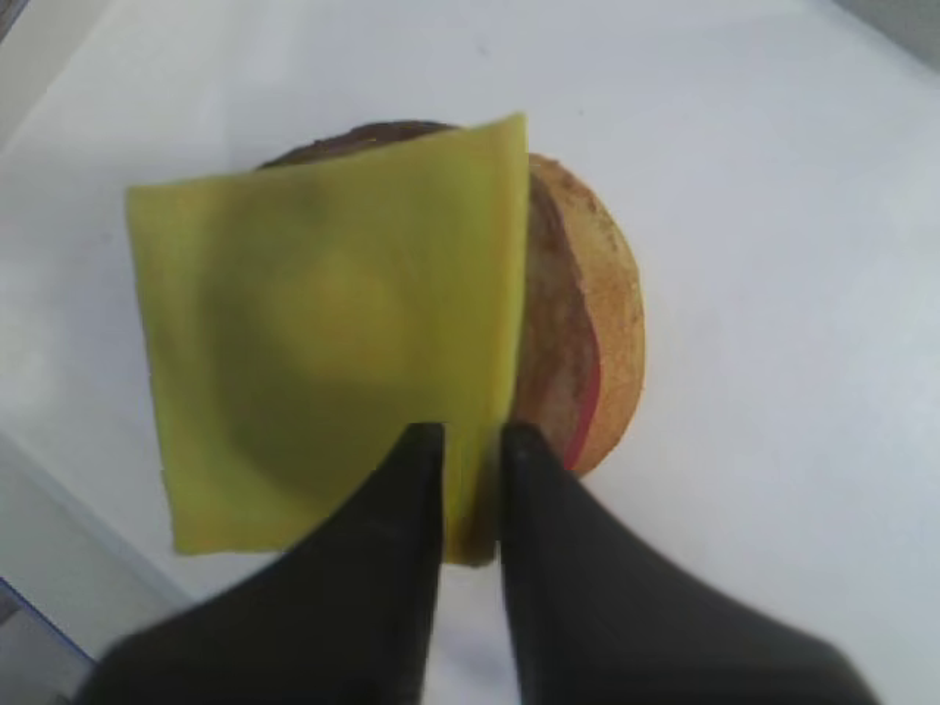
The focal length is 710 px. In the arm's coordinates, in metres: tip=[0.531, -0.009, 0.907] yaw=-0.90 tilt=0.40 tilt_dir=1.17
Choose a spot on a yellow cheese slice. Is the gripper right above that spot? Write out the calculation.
Yellow cheese slice: at (322, 323)
Spot straight below the gripper: (480, 466)
Offset right in the image ≈ -0.034 m
Offset up in the image ≈ 0.026 m
Image right, in the arm's axes = (cos(yaw), sin(yaw)) = (cos(-0.90), sin(-0.90)) = (0.622, -0.783)
Image up, in the arm's axes = (-sin(yaw), cos(yaw)) = (0.783, 0.622)
Move = offset right * image right + offset up * image up = -0.034 * (0.622, -0.783) + 0.026 * (0.783, 0.622) = (-0.001, 0.043) m
Target = tip + move = (0.531, -0.009) + (-0.001, 0.043) = (0.530, 0.034) m
Distance to move = sqrt((-0.001)^2 + 0.043^2) = 0.043 m
Lined up (within 0.02 m)? 0.043 >= 0.02, so no
